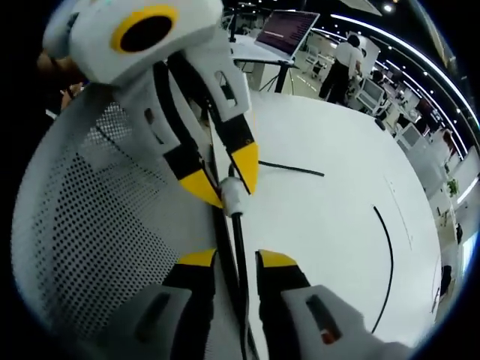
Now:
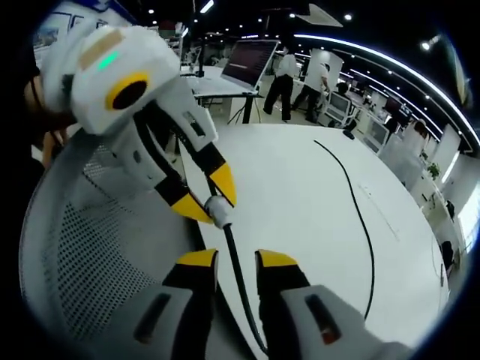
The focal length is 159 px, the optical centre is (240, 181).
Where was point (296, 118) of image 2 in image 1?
[328, 98]
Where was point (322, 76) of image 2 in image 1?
[357, 60]
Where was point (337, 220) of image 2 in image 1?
[359, 211]
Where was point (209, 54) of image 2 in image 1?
[241, 24]
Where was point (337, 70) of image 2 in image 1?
[373, 58]
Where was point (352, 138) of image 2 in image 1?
[383, 129]
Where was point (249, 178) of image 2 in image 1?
[278, 149]
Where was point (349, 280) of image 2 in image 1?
[359, 277]
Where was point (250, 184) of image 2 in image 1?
[279, 156]
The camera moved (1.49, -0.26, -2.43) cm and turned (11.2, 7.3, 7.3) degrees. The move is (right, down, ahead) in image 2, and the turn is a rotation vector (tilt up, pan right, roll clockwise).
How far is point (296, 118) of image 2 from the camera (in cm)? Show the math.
In image 1: (328, 98)
Lens distortion: too large to triangulate
Estimated depth: about 329.9 cm
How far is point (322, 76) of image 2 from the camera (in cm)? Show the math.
In image 1: (357, 60)
Lens distortion: too large to triangulate
Estimated depth: about 263.1 cm
